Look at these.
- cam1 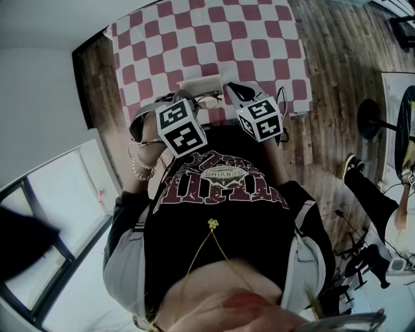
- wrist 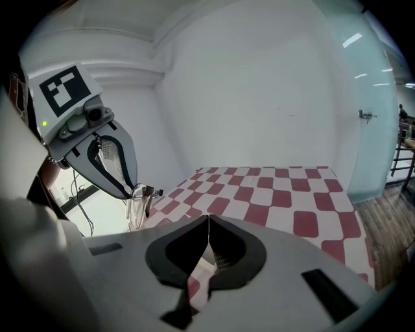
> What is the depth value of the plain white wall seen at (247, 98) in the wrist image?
79.2 cm.
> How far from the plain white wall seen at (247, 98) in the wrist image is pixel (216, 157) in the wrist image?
78.1 cm.
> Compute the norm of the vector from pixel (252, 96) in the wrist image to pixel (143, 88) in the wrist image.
155.4 cm.
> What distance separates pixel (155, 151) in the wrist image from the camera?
132.9 cm.
